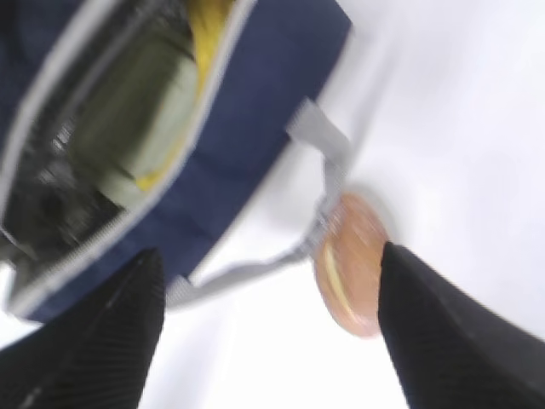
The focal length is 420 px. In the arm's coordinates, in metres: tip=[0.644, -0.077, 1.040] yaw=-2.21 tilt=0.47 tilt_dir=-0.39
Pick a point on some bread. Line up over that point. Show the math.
Bread: pixel (347, 260)
Spot straight below the gripper: (300, 226)
Offset right in the picture ≈ 0.036 m
Offset up in the picture ≈ -0.022 m
Picture right, in the arm's axes = (cos(yaw), sin(yaw)) = (cos(-2.21), sin(-2.21)) = (-0.597, -0.803)
Picture up, in the arm's axes = (-sin(yaw), cos(yaw)) = (0.803, -0.597)
Move = offset right * picture right + offset up * picture up = 0.036 * (-0.597, -0.803) + (-0.022) * (0.803, -0.597) = (-0.039, -0.016) m
Target = tip + move = (0.644, -0.077) + (-0.039, -0.016) = (0.605, -0.093) m
Distance to move = sqrt((-0.039)^2 + (-0.016)^2) = 0.042 m
Lined up already (within 0.02 m)? 0.042 >= 0.02, so no
